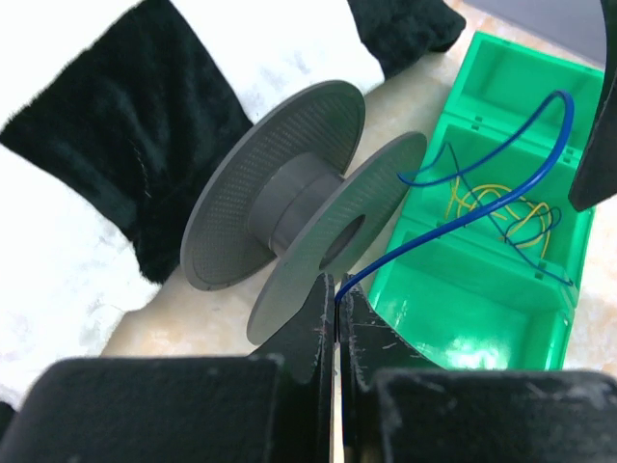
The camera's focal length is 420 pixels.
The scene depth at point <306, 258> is 25.9 cm.
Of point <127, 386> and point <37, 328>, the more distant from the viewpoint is point <37, 328>.
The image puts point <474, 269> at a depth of 35.5 cm.
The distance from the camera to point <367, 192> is 27.6 cm.
